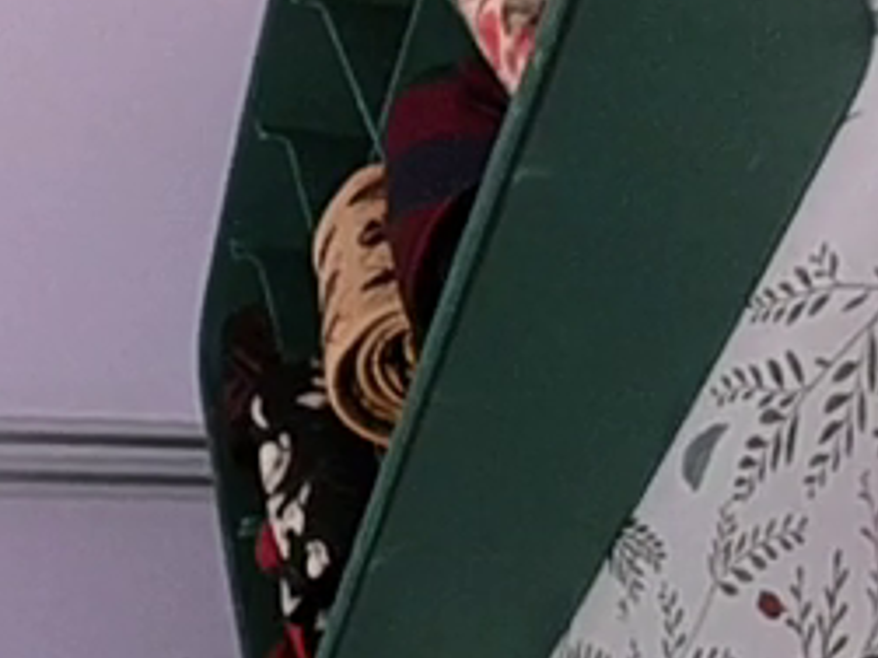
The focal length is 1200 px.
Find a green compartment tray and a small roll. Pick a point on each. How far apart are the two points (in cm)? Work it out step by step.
Green compartment tray: at (704, 40), depth ≈ 22.0 cm
Small roll: at (362, 309), depth ≈ 31.0 cm
Difference in the image plane ≈ 8.3 cm
Depth difference = 31.0 - 22.0 = 9.0 cm
Straight-line distance = √(difference in the image plane² + depth difference²) = √(8.3² + 9.0²) = 12.2 cm
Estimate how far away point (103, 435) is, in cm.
61.3
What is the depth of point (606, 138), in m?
0.23
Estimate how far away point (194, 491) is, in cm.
63.1
